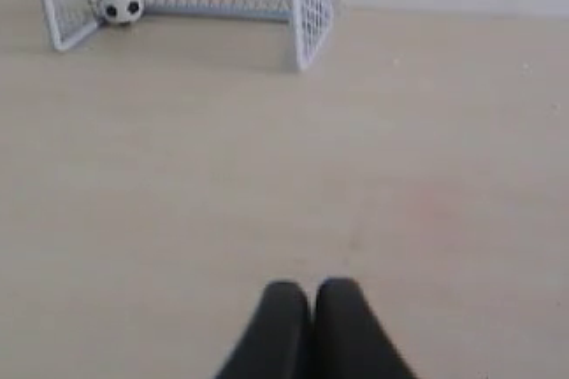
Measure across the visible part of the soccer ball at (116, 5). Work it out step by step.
Real size: about 3.5 cm
Endpoints: (99, 5), (143, 5)
Size in pixels = 143 - 99 = 44 px
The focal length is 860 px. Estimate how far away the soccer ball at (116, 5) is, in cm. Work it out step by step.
Distance = focal length * real size / size in pixels = 860 * 3.5 / 44 = 68.4 cm
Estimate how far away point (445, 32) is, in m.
0.665
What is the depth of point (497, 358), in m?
0.372
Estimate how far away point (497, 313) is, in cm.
39.6
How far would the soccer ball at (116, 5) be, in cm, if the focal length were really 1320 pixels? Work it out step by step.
Distance = focal length * real size / size in pixels = 1320 * 3.5 / 44 = 105.0 cm
